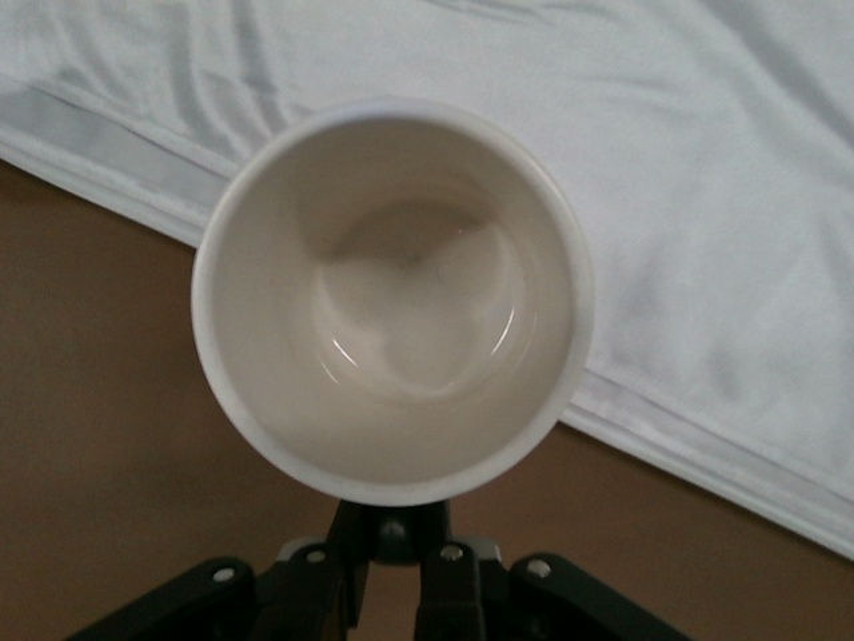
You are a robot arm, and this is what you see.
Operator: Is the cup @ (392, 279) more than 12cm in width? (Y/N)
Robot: N
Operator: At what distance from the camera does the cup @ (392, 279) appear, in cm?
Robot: Somewhere near 18.5cm.
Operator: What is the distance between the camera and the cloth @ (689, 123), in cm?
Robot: About 27.2cm.
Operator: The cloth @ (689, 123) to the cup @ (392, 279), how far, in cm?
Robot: Roughly 19.6cm in a straight line.
